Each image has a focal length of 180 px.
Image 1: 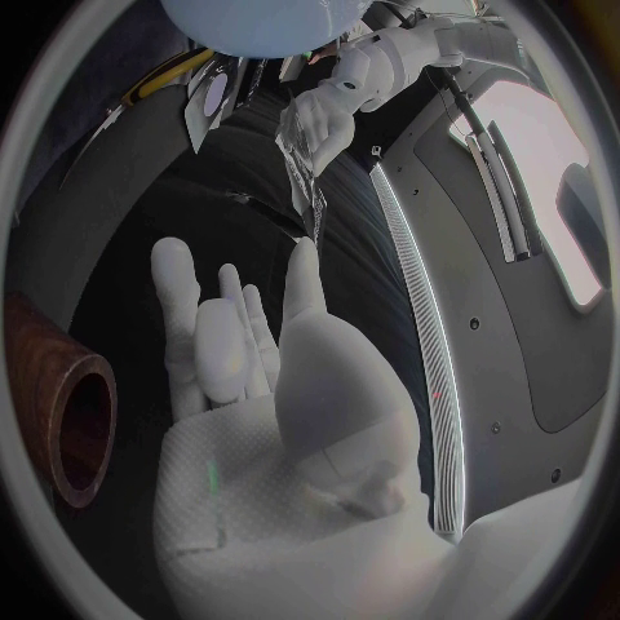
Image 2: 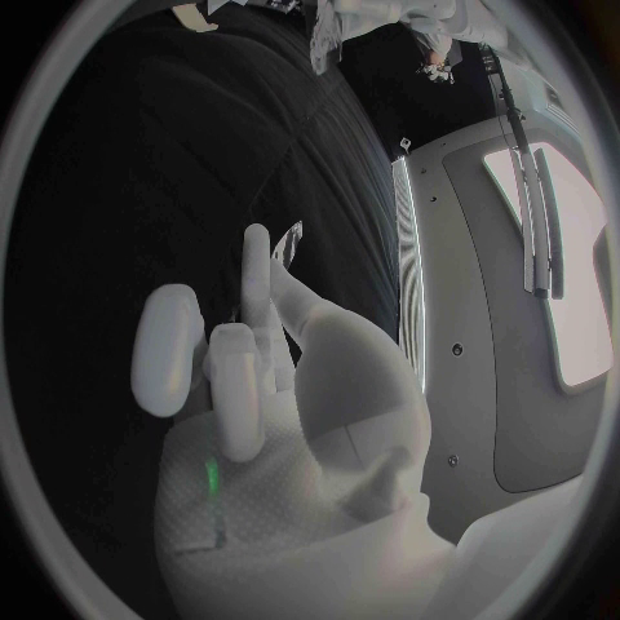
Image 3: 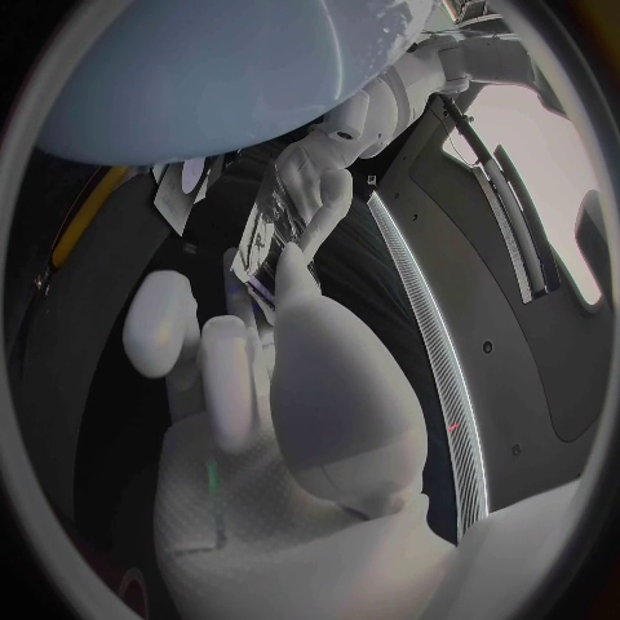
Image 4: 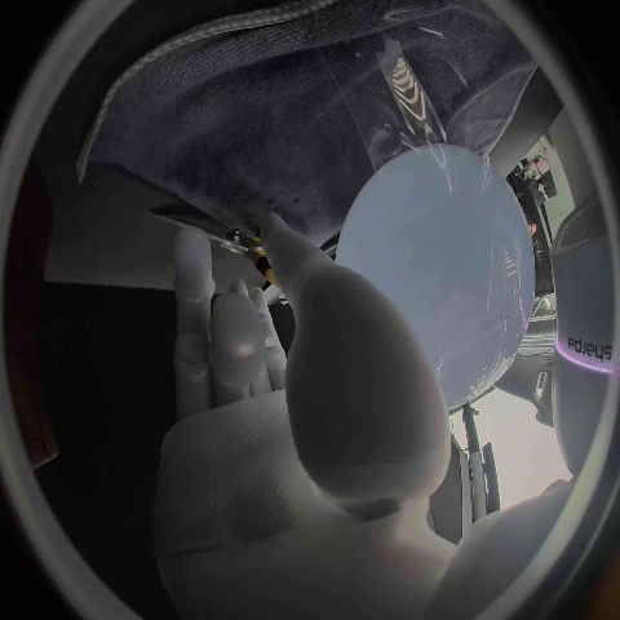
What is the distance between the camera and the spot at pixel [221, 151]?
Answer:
roughly 8.1 cm
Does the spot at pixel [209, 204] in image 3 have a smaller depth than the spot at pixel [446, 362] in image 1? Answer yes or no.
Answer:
yes
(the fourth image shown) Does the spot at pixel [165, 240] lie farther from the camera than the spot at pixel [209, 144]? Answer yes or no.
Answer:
yes
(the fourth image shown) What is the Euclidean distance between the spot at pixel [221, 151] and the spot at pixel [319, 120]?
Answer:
roughly 6.2 cm
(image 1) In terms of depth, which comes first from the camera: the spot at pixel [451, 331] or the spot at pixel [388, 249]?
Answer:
the spot at pixel [451, 331]
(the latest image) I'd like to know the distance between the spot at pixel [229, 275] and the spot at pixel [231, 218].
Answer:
roughly 10.6 cm
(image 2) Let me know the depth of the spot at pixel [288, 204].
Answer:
roughly 60.7 cm
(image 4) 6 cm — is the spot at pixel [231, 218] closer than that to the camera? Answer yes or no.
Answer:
no
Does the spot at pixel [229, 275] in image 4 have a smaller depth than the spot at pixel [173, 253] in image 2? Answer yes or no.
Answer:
yes
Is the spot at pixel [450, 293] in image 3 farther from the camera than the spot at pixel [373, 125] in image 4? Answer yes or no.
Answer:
yes
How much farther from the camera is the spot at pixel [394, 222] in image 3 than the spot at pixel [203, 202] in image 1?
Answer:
127.2 cm
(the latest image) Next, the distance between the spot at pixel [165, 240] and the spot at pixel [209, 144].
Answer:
roughly 8.9 cm
